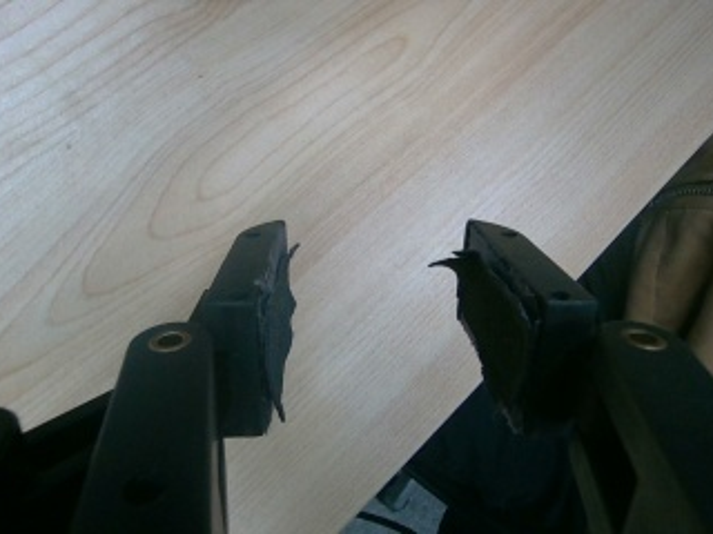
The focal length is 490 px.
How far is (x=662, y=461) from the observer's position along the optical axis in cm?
5.4

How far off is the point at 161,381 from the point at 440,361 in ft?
0.481

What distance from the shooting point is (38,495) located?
62mm

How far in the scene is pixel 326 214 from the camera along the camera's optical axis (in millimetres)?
186

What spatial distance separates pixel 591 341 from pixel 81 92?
0.173 meters

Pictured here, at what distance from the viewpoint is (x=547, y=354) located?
0.080 m

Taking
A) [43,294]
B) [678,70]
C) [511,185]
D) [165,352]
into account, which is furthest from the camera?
[678,70]

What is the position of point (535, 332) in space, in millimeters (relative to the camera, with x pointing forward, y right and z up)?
(79, 29, -11)

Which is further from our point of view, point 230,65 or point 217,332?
point 230,65

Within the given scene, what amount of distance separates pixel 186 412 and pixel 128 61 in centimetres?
15.2

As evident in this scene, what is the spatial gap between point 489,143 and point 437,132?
0.024 m

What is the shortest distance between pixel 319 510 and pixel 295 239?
10.4cm

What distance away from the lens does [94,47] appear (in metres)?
0.164

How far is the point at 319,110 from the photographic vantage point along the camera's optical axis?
185mm

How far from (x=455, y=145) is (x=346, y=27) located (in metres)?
0.064

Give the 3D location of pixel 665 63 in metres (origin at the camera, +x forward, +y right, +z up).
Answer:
(0.231, 0.145, 0.096)

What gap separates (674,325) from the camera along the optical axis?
263 mm

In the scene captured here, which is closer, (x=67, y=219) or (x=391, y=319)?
(x=67, y=219)

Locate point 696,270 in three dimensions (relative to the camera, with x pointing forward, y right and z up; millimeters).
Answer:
(259, 179, -2)

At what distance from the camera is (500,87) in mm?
207

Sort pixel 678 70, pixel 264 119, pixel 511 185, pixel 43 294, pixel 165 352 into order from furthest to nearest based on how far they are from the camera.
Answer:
1. pixel 678 70
2. pixel 511 185
3. pixel 264 119
4. pixel 43 294
5. pixel 165 352

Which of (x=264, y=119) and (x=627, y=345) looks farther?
(x=264, y=119)

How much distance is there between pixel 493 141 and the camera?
0.205 metres
